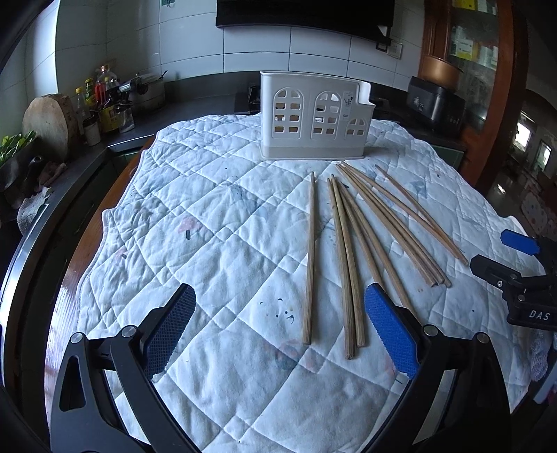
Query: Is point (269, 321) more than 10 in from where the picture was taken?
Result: no
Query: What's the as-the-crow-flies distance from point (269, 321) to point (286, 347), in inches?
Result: around 1.0 in
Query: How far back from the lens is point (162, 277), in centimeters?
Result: around 18.0 cm
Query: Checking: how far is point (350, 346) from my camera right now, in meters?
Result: around 0.138 m
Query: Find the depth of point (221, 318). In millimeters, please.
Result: around 157 mm
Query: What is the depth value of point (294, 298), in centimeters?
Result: around 17.2 cm
